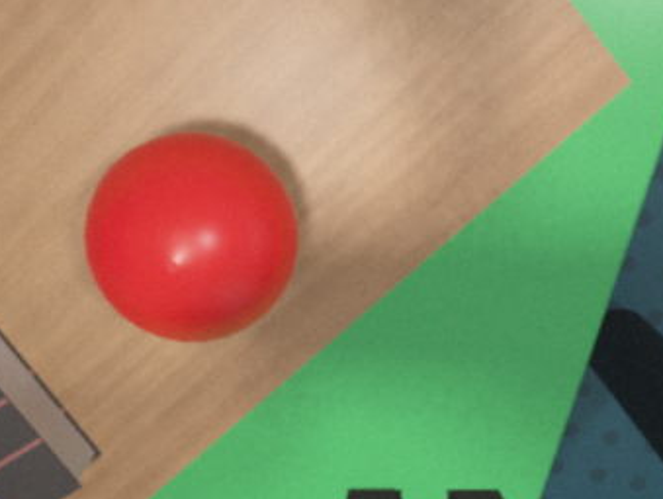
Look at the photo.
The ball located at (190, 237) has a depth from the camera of 22.0 centimeters.
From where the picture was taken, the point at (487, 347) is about 29.7 centimeters away.
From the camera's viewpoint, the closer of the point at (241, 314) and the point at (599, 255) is the point at (241, 314).
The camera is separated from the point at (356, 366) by 30.0 centimeters.
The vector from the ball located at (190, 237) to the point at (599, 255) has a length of 15.5 centimeters.
